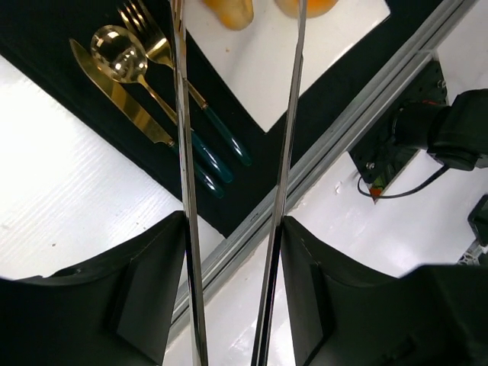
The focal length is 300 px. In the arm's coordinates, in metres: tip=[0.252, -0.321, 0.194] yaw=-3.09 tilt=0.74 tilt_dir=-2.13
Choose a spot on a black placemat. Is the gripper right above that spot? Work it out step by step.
Black placemat: at (38, 28)
Where the gripper would land: (158, 157)
Error right in the picture ≈ -0.083 m
Error up in the picture ≈ 0.105 m
Picture right, in the arm's axes = (cos(yaw), sin(yaw)) = (cos(-3.09), sin(-3.09)) = (-0.999, -0.052)
Picture up, in the arm's axes = (-sin(yaw), cos(yaw)) = (0.052, -0.999)
Move = error right * picture right + error up * picture up = -0.083 * (-0.999, -0.052) + 0.105 * (0.052, -0.999) = (0.088, -0.101) m
Target = tip + move = (0.252, -0.321) + (0.088, -0.101) = (0.340, -0.422) m
Distance to move = sqrt(0.088^2 + (-0.101)^2) = 0.134 m
Lined up (within 0.02 m)? 0.134 >= 0.02, so no
